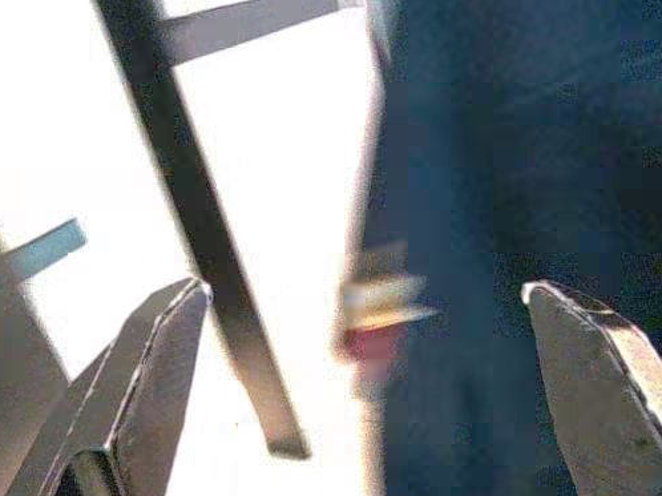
**Question:** Length of the straight line joining the surface at column 178, row 322 and the surface at column 116, row 398? A rough figure will do. Reply in plain English.
**Answer:** The surface at column 178, row 322 and the surface at column 116, row 398 are 0.02 metres apart.

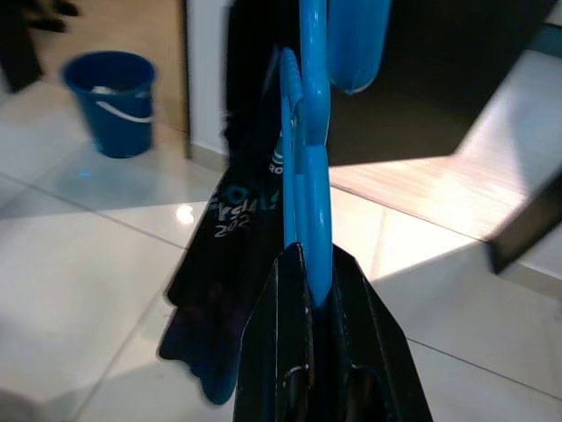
**Question:** Length of the straight line joining the surface at column 363, row 315 and the surface at column 348, row 63? A rough figure will do. Reply in plain English.
**Answer:** The surface at column 363, row 315 and the surface at column 348, row 63 are 0.07 metres apart.

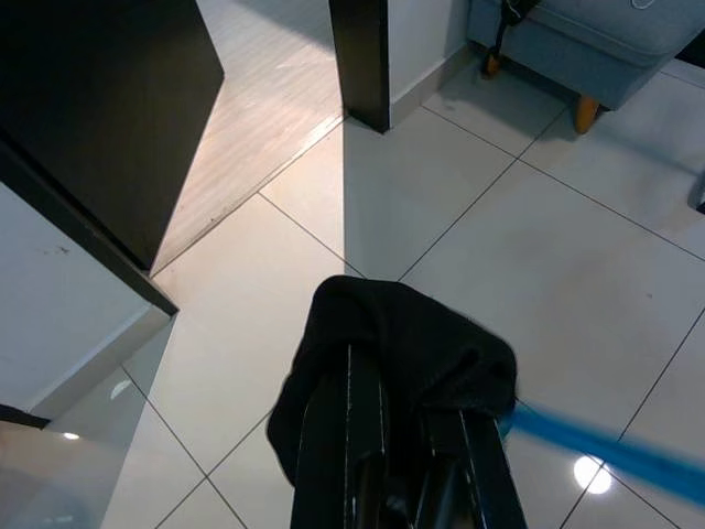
**Question:** Length of the straight line joining the surface at column 102, row 333 and the surface at column 669, row 231? A rough figure will do. Reply in plain English.
**Answer:** The surface at column 102, row 333 and the surface at column 669, row 231 are 1.30 metres apart.

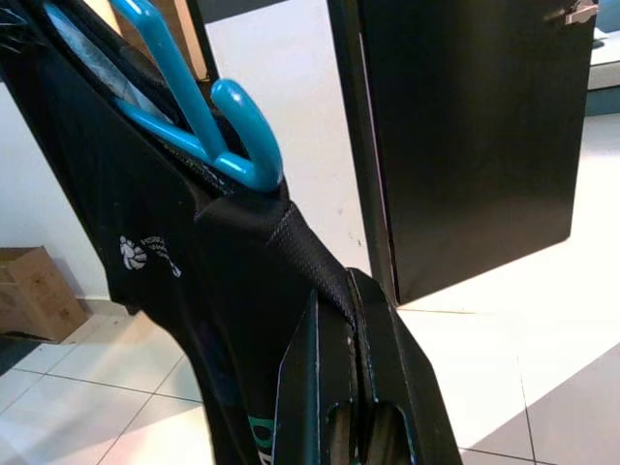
**Question:** Length of the straight line joining the surface at column 346, row 352 and the surface at column 474, row 441? A rough figure will do. Reply in plain English.
**Answer:** The surface at column 346, row 352 and the surface at column 474, row 441 are 1.03 metres apart.

